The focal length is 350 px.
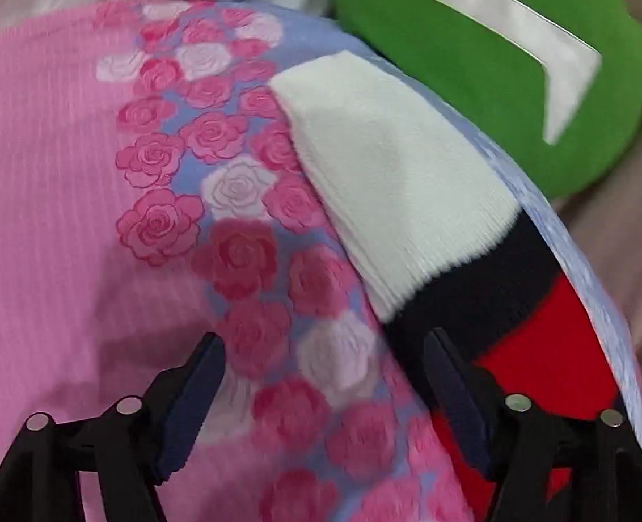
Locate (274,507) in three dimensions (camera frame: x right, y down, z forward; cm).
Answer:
(-1.6, 8.7, 10.0)

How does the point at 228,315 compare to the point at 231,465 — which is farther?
the point at 228,315

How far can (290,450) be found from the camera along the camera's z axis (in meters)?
0.111

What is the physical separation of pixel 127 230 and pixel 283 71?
134 mm

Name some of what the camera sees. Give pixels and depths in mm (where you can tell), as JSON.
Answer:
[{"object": "bed cover", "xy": [12, 214]}, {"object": "green cushion", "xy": [483, 43], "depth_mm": 204}]

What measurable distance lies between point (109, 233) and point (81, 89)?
9.3 centimetres

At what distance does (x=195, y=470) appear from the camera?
0.096 metres

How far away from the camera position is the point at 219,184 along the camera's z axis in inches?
5.71

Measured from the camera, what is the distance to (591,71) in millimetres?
177

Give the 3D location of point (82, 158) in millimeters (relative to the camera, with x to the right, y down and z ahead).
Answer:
(-107, -45, 124)

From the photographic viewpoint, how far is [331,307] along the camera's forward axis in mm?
140

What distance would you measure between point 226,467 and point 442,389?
0.247 ft

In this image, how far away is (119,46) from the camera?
157 millimetres

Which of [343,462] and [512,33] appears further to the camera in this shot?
[512,33]

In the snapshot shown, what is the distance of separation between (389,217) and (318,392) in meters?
0.084

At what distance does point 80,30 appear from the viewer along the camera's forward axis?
0.151m

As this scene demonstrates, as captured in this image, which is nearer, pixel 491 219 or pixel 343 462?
pixel 343 462

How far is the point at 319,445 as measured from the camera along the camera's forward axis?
0.115 m
